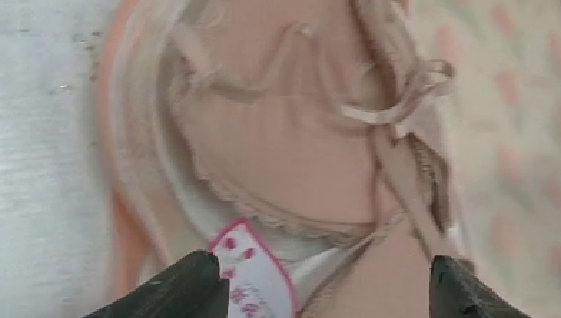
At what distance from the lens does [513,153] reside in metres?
0.386

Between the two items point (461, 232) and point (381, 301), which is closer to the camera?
point (381, 301)

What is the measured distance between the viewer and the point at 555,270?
1.288 feet

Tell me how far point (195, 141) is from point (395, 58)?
0.104 m

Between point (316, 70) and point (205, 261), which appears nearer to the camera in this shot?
point (205, 261)

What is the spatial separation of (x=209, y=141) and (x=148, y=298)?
146 millimetres

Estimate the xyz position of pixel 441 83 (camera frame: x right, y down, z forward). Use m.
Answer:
(0.080, -0.037, 0.302)

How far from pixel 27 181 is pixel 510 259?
0.277 m

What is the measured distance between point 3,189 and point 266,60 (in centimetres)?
11.7

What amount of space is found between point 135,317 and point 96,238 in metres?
0.175

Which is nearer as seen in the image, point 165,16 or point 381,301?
point 165,16

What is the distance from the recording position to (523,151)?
391mm

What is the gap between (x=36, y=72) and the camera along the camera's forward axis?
0.870 ft

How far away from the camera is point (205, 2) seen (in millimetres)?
262

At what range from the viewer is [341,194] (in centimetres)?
27.9

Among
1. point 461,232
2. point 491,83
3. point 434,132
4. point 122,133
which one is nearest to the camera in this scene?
point 122,133

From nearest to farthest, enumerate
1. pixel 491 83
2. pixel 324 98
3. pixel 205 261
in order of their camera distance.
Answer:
pixel 205 261 < pixel 324 98 < pixel 491 83

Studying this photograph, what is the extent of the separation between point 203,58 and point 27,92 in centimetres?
7.4

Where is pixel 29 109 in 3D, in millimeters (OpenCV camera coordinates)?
(-100, -19, 262)

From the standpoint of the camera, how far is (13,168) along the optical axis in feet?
0.841

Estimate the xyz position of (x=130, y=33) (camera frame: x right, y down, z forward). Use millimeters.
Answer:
(-58, -49, 254)

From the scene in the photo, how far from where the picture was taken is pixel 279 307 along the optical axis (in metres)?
0.270

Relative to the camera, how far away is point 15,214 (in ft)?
0.835
